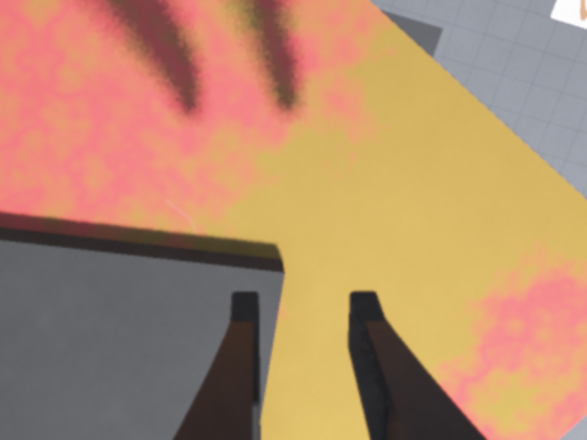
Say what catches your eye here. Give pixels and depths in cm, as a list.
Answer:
- tile [53, 374]: 20.8 cm

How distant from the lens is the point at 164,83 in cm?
19.1

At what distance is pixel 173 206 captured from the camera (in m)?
0.203

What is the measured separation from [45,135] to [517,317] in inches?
6.04

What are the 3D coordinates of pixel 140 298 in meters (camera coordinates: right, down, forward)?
(-0.044, 0.023, 0.202)

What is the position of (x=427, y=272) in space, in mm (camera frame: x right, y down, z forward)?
(41, 16, 218)

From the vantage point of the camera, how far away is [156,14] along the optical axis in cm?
18.4

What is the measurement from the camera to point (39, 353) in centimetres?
20.5

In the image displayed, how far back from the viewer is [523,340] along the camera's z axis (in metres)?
0.229

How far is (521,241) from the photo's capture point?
0.217 meters

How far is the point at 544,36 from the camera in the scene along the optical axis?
19.6 cm

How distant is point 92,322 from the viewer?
0.667 ft
